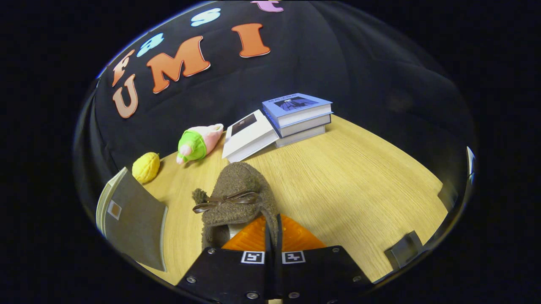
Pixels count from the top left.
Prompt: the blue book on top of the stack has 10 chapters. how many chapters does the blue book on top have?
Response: 10 chapters

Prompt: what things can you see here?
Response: books, a brown fuzzy item, a pink and green toy, a yellow bumpy object, a grey panel, letters, a table and a gripper

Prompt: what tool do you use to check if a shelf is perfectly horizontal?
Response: a spirit level

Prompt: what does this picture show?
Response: a wide-angle view from a gripper over a light wooden table with books, a few soft-looking items and colourful letters on a dark backdrop.

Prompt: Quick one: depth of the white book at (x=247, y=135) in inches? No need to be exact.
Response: 15 in

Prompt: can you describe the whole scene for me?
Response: a gripper with orange fingers and black-and-white markers sits at the bottom of a fisheye view, with a brown fuzzy item right by it. behind that on a light wooden table are some books, a pink and green toy and a bumpy yellow thing. colourful letters are stuck on the black backdrop behind the table.

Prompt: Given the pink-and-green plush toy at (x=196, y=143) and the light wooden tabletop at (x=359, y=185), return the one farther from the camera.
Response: The pink-and-green plush toy

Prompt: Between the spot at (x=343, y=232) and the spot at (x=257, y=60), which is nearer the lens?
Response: The spot at (x=343, y=232)

